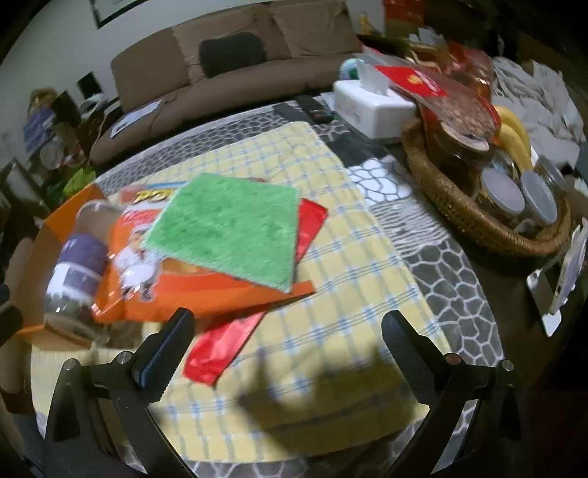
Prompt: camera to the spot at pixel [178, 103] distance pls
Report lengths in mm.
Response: 836 mm.

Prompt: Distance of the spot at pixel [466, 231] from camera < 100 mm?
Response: No.

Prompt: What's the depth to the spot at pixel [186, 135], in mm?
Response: 524 mm.

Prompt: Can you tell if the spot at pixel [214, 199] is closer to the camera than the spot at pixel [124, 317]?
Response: No.

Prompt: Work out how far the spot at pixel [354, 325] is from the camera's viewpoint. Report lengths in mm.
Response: 205 mm.

